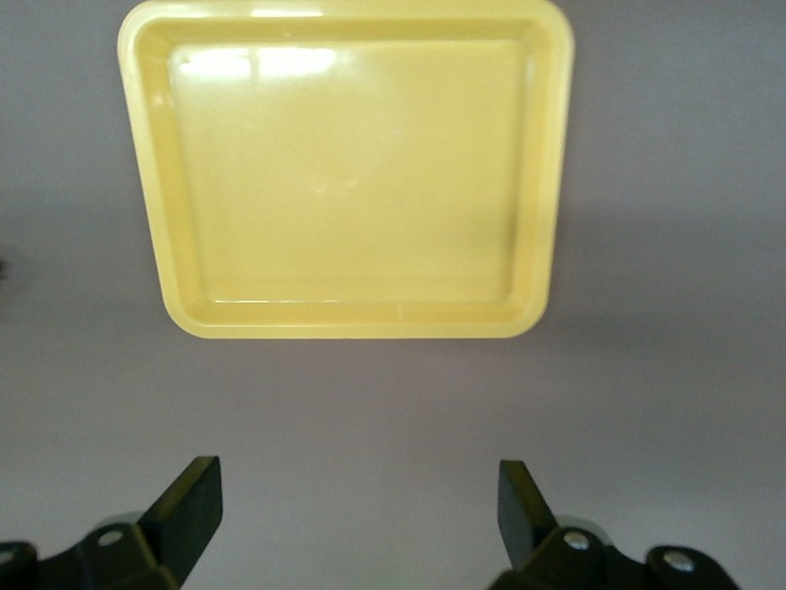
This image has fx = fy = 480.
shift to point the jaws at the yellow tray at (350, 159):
0.025 m left, then 0.147 m up
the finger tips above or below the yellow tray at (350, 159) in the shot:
below
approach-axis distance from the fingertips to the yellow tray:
0.254 m
